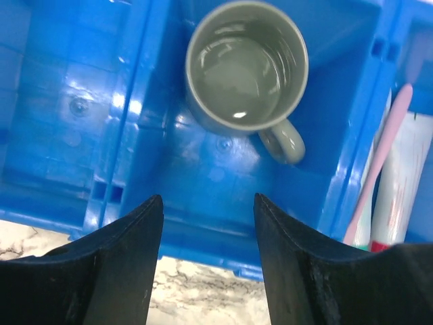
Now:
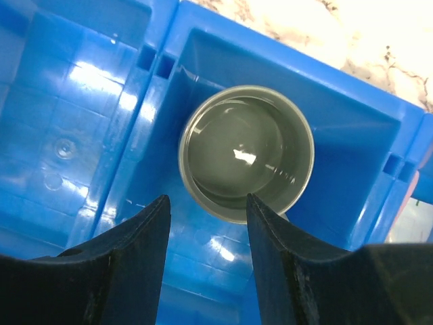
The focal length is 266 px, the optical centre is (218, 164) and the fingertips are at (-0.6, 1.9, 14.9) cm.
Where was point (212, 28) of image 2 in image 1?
out of view
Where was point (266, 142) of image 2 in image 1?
[265, 72]
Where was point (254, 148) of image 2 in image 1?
[254, 80]
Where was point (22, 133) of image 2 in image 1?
[40, 98]
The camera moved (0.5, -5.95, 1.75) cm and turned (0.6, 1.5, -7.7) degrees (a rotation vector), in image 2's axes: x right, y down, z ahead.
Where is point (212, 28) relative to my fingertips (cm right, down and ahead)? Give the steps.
Same point in image 1: out of view, so can't triangulate
Depth: about 14.0 cm
Right of the camera = (x - centre x) * depth / focal length = (212 - 218) * 14.0 / 266 = -0.3 cm
Down from the camera = (y - centre y) * depth / focal length = (28 - 164) * 14.0 / 266 = -7.2 cm
From the fingertips = (right, down, depth) - fingertips = (-0.3, -7.2, 14.0) - (-0.6, 1.9, 14.9) = (0.3, -9.1, -0.9) cm
Between the fingers? no
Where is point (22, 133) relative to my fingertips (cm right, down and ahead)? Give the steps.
Same point in image 1: (40, 98)
Lens distortion: small
With the camera's turn undone = (40, 98) rotated by (-0.6, -1.5, 7.7) degrees = (41, 76)
Disparity in y = 76 - 133 = -57 px
Pixels from centre = 76 - 164 = -88 px
Depth = (focal length * move down - pixels from centre * move ahead) / disparity = (266 * (-5.95) - (-88) * 1.75) / (-57) = (-1582.7 - (-154)) / (-57) = -1428.7 / (-57) = 25.1 cm
Right of the camera: about -18.8 cm
Down from the camera: about -2.9 cm
From the fingertips = (right, down, depth) - fingertips = (-18.8, -2.9, 25.1) - (-0.6, 1.9, 14.9) = (-18.2, -4.8, 10.2) cm
Between the fingers? no
